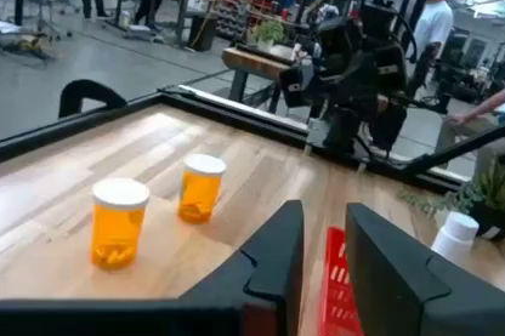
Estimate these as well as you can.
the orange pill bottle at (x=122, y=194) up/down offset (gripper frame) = Down 8 cm.
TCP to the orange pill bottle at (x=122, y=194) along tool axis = 19 cm.
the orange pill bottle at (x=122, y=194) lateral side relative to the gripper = Left.
